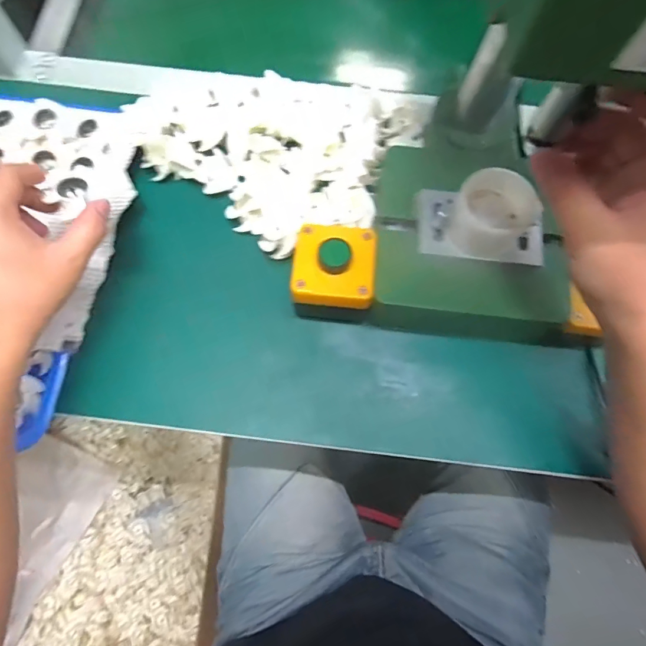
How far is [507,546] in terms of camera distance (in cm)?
48.6

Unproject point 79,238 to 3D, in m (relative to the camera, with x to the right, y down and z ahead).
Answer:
(-0.174, -0.059, 0.308)

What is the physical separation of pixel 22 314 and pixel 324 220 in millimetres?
250

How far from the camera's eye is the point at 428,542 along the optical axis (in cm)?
50.6

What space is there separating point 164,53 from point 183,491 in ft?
2.71

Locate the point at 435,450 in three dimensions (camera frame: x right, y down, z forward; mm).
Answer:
(99, 114, 373)

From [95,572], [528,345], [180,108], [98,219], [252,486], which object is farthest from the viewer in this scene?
[95,572]

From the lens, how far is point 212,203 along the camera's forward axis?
0.43m

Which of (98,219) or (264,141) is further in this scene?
(264,141)

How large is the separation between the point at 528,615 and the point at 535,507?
0.12 meters

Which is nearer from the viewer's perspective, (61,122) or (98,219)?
(98,219)

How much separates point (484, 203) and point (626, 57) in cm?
20.2

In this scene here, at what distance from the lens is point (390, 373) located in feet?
1.28

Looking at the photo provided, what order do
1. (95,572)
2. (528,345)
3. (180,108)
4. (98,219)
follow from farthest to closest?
(95,572)
(180,108)
(528,345)
(98,219)

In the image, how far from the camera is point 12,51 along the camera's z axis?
0.47 m

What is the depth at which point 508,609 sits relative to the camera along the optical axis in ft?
1.49

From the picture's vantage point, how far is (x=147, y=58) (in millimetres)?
711

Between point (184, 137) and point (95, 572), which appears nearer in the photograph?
point (184, 137)

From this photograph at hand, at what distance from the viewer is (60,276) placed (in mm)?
297

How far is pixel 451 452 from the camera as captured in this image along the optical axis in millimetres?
373

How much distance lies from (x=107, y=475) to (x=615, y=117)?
968 millimetres

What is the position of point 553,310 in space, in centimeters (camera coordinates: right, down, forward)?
(18.4, -0.9, 34.4)

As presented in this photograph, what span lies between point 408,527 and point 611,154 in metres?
0.46
